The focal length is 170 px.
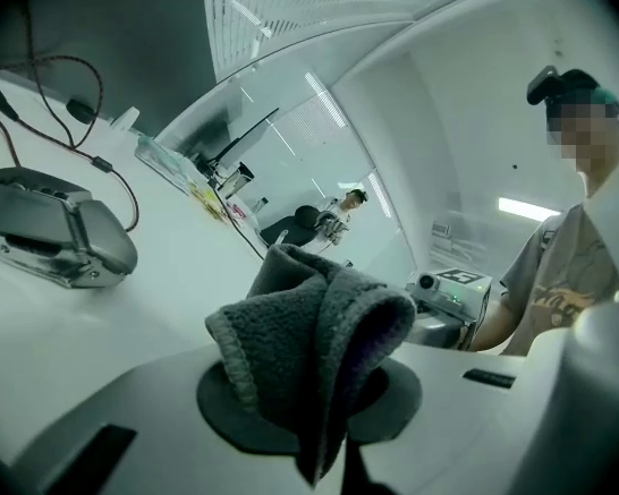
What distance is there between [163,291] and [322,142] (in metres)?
2.103

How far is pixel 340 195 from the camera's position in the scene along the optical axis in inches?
83.13

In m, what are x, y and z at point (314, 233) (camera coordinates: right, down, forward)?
(0.027, -0.071, 0.890)

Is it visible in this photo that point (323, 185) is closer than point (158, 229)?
No

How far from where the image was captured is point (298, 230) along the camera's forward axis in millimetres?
958

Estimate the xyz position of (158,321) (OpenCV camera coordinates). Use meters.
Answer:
(-0.118, 0.059, 0.101)

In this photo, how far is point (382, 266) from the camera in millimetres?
2909

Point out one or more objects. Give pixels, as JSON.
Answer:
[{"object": "folded dark grey cloth", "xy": [311, 348]}]

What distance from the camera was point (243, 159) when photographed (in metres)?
1.553

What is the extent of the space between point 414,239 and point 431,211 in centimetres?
64.9

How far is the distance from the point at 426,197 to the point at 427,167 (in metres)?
0.536

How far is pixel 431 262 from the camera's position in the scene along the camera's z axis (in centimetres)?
341.2

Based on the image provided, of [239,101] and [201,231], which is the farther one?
[239,101]

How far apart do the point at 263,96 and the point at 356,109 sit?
110.2cm

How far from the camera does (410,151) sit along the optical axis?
219.5cm

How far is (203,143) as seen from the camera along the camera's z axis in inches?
28.41

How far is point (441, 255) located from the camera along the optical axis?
125.83 inches

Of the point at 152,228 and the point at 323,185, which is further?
the point at 323,185
